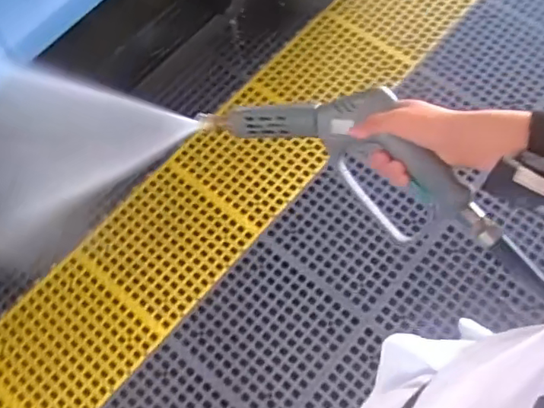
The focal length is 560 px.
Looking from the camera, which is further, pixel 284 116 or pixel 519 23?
pixel 519 23

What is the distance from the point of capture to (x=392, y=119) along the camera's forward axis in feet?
1.952

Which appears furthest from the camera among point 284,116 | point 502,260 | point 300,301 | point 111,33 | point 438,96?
point 438,96

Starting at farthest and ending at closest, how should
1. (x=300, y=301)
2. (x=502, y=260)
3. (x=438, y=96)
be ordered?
(x=438, y=96) → (x=502, y=260) → (x=300, y=301)

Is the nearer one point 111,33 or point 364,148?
point 364,148

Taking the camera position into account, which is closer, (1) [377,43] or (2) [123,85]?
(2) [123,85]

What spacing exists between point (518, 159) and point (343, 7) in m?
1.530

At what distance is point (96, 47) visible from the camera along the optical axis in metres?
1.529

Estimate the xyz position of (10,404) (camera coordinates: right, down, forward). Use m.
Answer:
(-0.703, 0.538, 1.514)

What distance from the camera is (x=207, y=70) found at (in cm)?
186.7

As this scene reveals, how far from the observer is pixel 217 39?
179.0cm

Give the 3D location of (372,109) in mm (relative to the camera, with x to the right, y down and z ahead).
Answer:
(109, -103, 611)

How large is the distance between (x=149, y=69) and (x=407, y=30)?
876 millimetres

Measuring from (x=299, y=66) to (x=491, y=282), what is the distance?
54.71 inches

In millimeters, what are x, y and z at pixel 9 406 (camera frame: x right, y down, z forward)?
(-706, 546, 1517)

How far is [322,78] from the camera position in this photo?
184.3 centimetres

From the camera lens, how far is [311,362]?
51.8 centimetres

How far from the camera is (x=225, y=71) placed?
1.887 m

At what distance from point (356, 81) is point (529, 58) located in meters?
0.568

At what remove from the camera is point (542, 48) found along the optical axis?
1.842 meters

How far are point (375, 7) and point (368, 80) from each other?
0.284m

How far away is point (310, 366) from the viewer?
20.38 inches

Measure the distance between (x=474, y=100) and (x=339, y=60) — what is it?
0.450 metres
